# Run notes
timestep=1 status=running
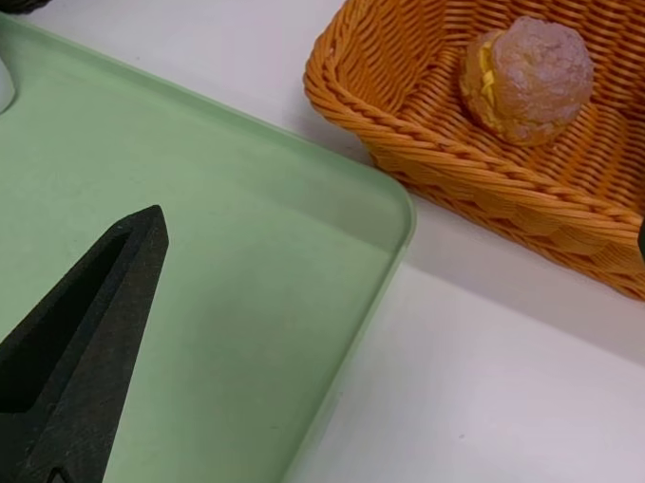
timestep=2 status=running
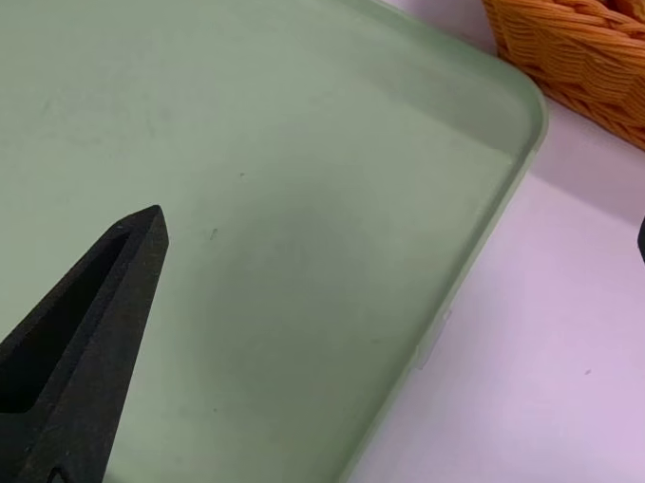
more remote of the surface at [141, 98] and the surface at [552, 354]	surface at [141, 98]
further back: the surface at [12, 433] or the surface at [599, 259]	surface at [599, 259]
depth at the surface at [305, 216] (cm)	28.7
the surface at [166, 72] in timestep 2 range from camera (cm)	32.1
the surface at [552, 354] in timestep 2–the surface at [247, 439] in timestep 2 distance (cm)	13.4
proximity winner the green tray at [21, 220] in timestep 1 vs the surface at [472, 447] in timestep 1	surface at [472, 447] in timestep 1
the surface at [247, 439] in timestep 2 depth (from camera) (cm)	24.7
